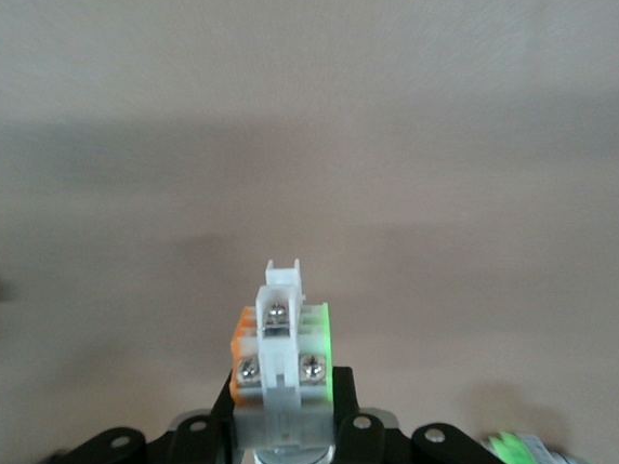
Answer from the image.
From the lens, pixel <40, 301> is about twenty-two centimetres away.
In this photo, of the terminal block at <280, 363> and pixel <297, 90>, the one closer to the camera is the terminal block at <280, 363>.
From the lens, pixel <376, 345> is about twenty-three centimetres away.
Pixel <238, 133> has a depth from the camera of nineteen centimetres.
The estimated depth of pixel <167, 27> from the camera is eighteen centimetres.
